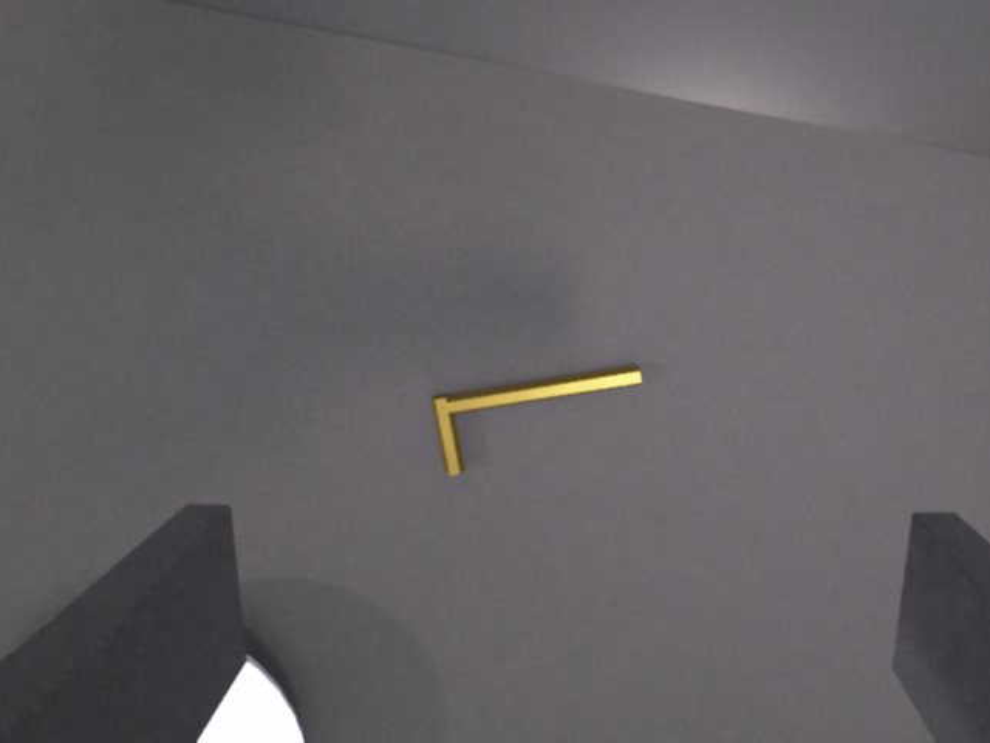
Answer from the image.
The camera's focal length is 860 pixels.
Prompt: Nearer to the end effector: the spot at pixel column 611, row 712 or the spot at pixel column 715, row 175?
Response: the spot at pixel column 715, row 175

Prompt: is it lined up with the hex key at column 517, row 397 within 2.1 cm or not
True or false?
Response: false

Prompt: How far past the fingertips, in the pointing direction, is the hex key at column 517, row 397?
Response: 16.2 cm

